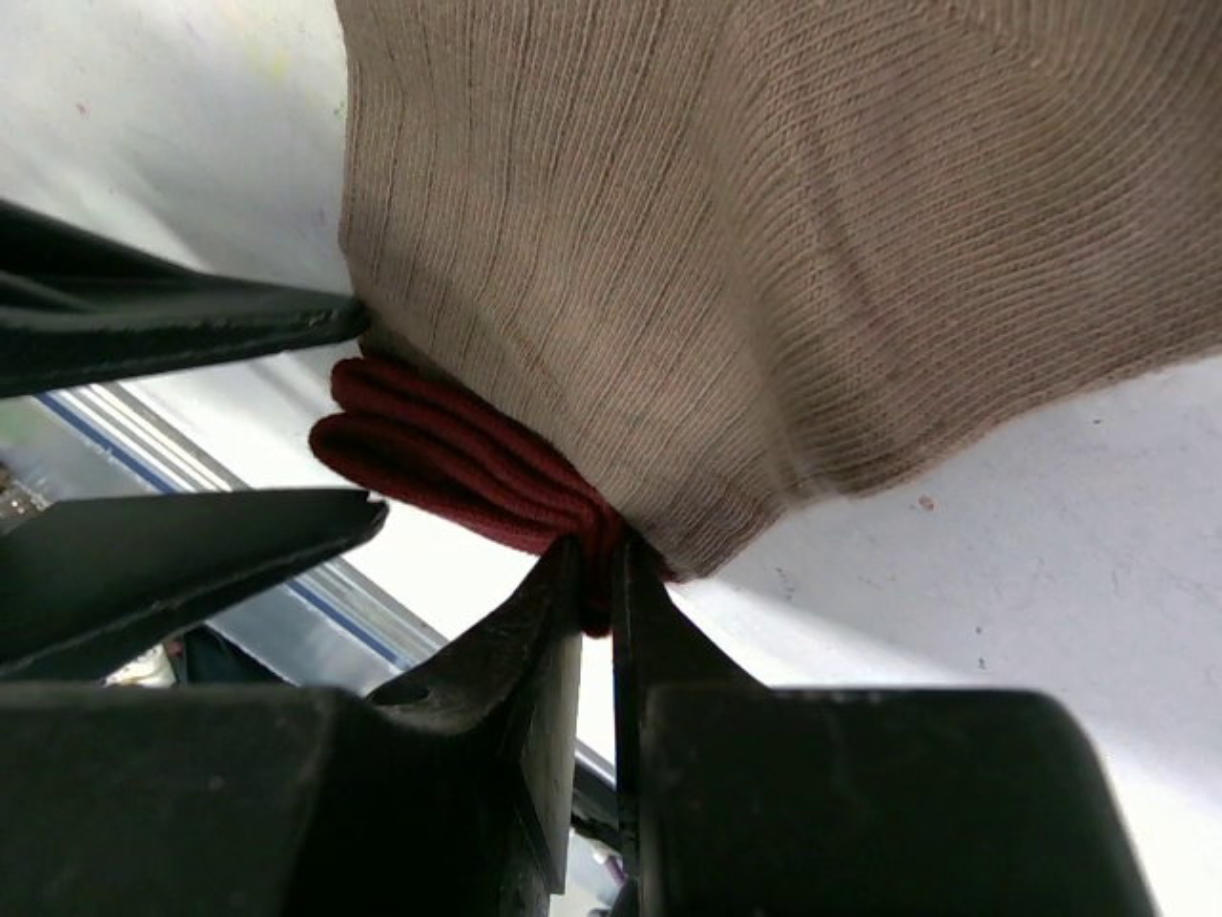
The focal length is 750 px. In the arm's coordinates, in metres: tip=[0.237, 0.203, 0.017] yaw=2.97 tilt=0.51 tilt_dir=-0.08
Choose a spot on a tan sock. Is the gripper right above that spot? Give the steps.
Tan sock: at (802, 249)
Spot straight below the gripper: (602, 544)
Offset right in the image ≈ 0.027 m
Offset up in the image ≈ 0.083 m
Image right, in the arm's axes = (cos(yaw), sin(yaw)) = (cos(2.97), sin(2.97)) = (-0.985, 0.171)
Image up, in the arm's axes = (-sin(yaw), cos(yaw)) = (-0.171, -0.985)
Move = offset right × image right + offset up × image up = 0.027 × (-0.985, 0.171) + 0.083 × (-0.171, -0.985) = (-0.041, -0.077) m
Goal = tip + move = (0.237, 0.203) + (-0.041, -0.077) = (0.196, 0.126) m
Length of the move = √((-0.041)² + (-0.077)²) = 0.087 m
Lined up (within 0.02 m)? 0.087 ≥ 0.02, so no
